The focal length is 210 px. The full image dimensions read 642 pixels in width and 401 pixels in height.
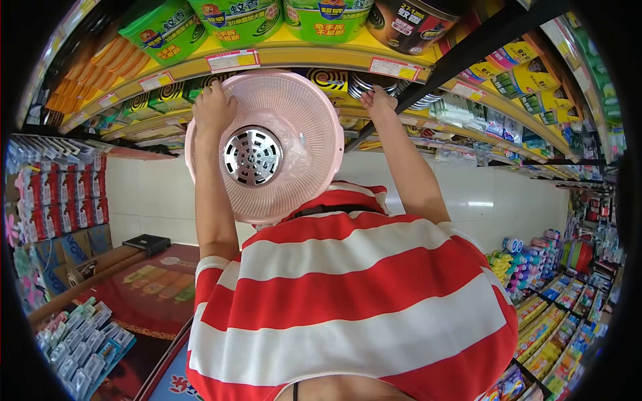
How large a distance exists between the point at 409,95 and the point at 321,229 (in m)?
0.36

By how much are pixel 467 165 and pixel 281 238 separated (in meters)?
1.44

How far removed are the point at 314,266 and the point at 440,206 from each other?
22.9cm

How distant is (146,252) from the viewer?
1.03 meters

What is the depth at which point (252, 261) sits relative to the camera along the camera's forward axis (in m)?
0.23

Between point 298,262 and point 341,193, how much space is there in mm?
196

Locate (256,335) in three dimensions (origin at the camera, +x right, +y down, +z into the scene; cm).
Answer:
(-6.0, 12.6, 15.7)

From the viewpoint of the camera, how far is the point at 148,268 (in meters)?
0.86

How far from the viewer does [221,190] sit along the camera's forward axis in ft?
1.05

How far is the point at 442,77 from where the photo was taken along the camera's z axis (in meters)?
0.28

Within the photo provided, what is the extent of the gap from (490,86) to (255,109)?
55.6cm

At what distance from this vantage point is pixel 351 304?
0.566 ft

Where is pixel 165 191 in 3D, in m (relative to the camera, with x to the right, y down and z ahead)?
(-1.302, -0.085, 1.383)

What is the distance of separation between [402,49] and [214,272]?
0.46 m

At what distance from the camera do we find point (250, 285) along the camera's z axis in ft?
0.67

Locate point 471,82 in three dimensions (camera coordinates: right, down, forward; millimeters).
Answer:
(304, -239, 274)

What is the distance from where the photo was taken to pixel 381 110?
371mm

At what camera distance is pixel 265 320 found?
172 millimetres
